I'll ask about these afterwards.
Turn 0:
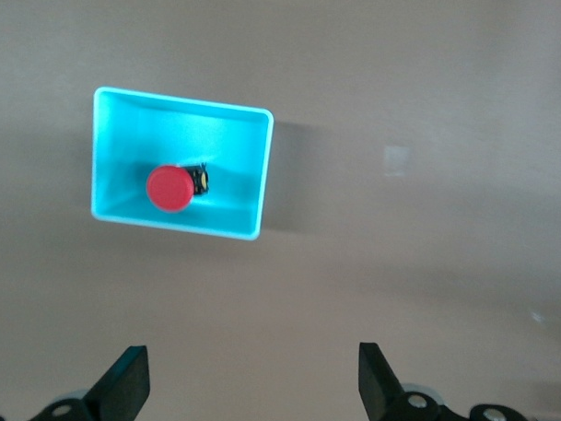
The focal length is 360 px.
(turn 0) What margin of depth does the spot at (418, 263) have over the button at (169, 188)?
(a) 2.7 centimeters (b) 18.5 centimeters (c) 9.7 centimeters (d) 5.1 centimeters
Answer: c
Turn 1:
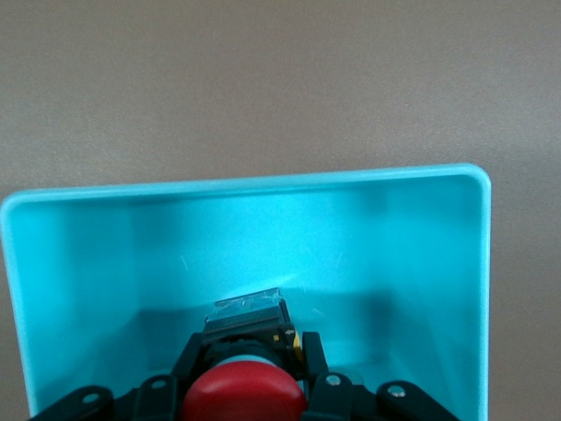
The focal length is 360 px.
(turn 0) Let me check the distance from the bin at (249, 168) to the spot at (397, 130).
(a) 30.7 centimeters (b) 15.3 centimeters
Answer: b
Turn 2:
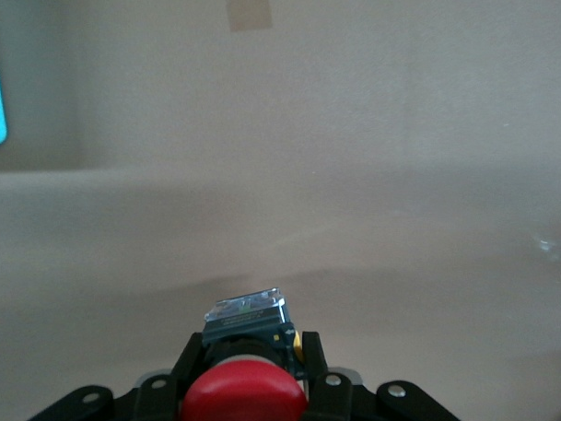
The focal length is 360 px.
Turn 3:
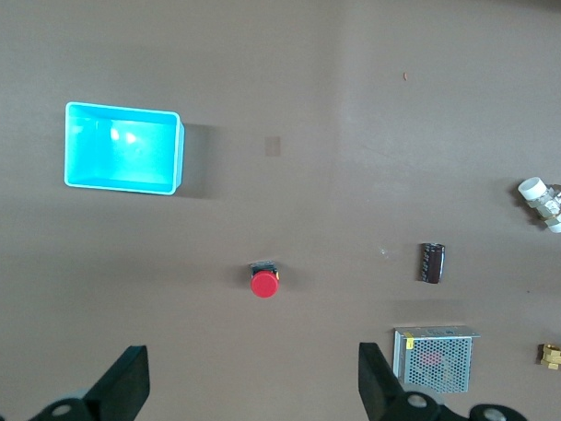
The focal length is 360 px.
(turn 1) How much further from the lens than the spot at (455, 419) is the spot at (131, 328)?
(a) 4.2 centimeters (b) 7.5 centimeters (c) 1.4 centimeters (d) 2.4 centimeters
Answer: b
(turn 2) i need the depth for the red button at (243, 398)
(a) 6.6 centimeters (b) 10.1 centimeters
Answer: b
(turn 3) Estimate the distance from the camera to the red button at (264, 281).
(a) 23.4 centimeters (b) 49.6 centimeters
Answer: b
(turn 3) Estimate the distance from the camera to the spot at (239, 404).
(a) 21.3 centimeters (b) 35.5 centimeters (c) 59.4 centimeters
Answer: c
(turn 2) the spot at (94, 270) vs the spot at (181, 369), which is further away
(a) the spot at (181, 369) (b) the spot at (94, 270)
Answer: b
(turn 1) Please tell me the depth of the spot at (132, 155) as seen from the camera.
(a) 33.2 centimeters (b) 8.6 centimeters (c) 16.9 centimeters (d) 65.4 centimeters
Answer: c
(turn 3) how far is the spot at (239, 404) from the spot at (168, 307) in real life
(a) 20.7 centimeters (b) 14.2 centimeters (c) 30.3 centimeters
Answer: a
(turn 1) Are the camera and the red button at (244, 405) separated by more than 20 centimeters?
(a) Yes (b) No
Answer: b
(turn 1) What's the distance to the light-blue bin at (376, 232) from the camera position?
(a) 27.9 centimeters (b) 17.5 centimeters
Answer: b
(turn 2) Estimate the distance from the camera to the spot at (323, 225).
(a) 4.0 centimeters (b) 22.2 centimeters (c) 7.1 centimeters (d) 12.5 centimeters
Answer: b
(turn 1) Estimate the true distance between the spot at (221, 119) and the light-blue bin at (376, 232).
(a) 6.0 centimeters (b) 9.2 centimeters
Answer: b
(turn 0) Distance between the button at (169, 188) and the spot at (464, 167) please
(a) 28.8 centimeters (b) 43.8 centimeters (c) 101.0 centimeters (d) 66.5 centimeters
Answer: a
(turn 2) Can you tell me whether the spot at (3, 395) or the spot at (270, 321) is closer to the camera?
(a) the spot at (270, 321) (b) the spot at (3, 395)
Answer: a
